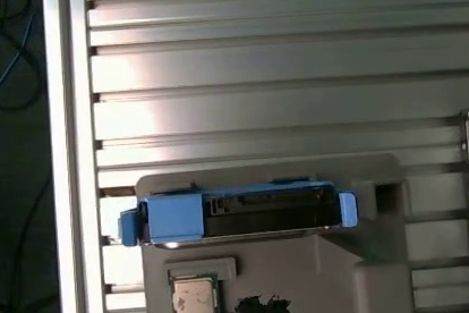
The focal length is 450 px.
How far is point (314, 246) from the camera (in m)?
0.364
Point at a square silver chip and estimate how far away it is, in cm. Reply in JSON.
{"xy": [194, 292], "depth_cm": 34.8}
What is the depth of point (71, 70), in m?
0.379
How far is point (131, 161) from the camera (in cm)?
37.1
